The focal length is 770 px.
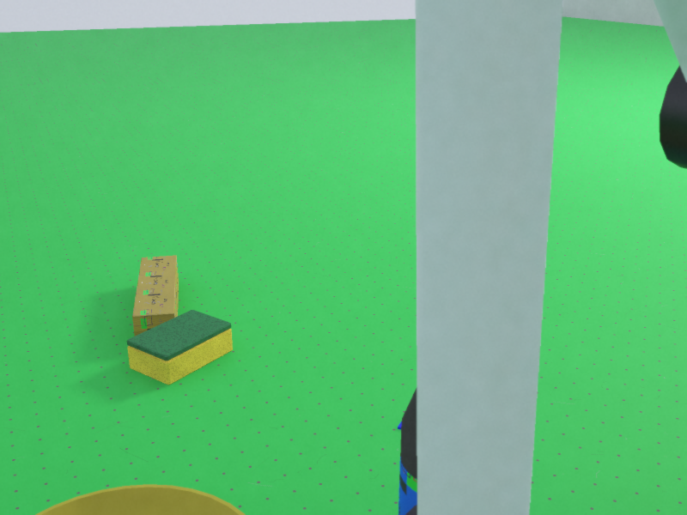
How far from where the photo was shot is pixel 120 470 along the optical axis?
633 millimetres

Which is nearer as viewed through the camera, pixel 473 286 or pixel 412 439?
pixel 473 286

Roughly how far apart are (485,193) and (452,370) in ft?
0.214

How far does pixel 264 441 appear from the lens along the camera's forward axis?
2.203 ft

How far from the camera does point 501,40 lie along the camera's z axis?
222 millimetres

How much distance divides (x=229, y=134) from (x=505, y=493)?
1.646 metres

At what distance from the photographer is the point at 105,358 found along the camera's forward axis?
2.663 feet

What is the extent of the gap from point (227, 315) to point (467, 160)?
70.2cm

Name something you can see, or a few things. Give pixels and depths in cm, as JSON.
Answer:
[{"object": "sponge", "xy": [179, 346], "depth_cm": 76.5}, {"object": "box", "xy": [155, 293], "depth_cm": 87.5}]

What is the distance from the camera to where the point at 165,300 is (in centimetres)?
85.5

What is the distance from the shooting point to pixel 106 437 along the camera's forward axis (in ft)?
2.223

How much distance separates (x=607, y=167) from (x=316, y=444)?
1.101m

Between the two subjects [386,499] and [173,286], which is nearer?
[386,499]

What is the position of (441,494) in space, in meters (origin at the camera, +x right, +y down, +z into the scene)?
(0.037, 0.089, 0.290)

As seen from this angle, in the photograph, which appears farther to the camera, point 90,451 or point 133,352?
point 133,352

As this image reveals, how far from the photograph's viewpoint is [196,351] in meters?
0.779

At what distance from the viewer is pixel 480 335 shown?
25.8 centimetres

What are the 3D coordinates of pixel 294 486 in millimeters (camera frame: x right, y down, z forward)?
(-39, 182, 615)
